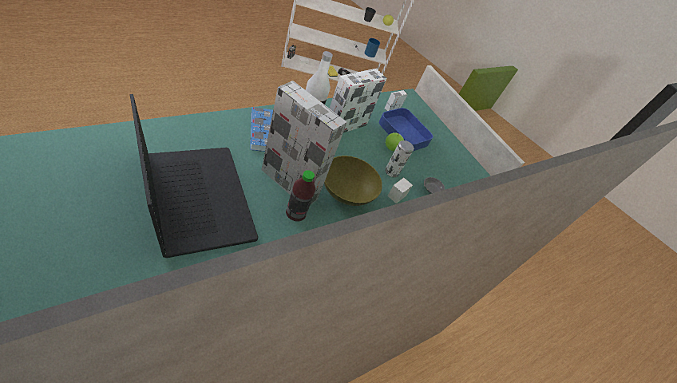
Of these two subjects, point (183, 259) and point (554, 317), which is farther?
point (554, 317)

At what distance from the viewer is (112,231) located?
3.270 feet

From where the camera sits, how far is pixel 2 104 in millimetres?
2200

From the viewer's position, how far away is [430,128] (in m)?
1.657

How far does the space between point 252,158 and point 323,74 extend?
0.345 metres

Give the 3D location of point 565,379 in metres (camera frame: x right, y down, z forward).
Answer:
(1.165, 0.964, 2.074)

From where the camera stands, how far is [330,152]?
1064 millimetres

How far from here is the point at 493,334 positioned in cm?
212.7

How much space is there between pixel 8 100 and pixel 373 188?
7.207 feet

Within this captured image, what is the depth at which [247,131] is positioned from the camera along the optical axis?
1.353 metres

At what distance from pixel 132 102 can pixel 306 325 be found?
2.253 ft

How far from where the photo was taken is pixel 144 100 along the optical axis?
99.07 inches

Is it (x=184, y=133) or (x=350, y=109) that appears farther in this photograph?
(x=350, y=109)

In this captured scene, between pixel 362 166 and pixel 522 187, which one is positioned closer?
pixel 522 187

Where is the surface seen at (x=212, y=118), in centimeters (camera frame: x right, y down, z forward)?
(-41.9, -24.3, 134.6)

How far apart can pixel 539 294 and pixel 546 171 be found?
6.495 ft

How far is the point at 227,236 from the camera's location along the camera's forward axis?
106.3cm
